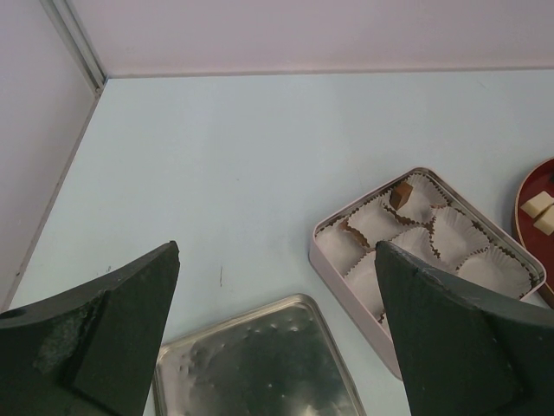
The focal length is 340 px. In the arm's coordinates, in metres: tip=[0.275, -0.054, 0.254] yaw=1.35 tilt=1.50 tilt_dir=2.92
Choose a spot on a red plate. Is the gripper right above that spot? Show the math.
Red plate: pixel (539, 244)
Where the gripper would land: (284, 362)
Gap right in the image ≈ 0.315 m
Gap up in the image ≈ 0.128 m
Image right, in the arm's axes = (cos(yaw), sin(yaw)) = (cos(1.35), sin(1.35)) = (0.219, 0.976)
Image up, in the arm's axes = (-sin(yaw), cos(yaw)) = (-0.976, 0.219)
Move = gap right · image right + gap up · image up = 0.315 · (0.219, 0.976) + 0.128 · (-0.976, 0.219) = (-0.056, 0.335) m
Target = tip + move = (0.275, -0.054) + (-0.056, 0.335) = (0.219, 0.281) m
Length of the move = √((-0.056)² + 0.335²) = 0.340 m
Lined up (within 0.02 m)? 0.340 ≥ 0.02, so no
